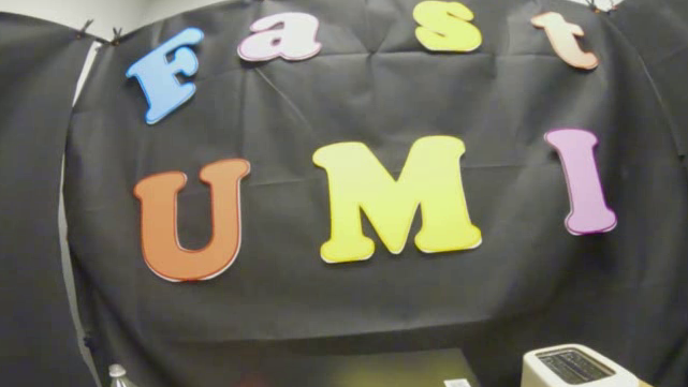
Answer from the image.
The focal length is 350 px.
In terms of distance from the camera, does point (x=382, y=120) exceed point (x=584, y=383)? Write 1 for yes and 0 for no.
1
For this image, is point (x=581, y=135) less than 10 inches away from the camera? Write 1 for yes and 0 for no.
0
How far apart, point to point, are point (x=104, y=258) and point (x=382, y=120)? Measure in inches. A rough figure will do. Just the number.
31
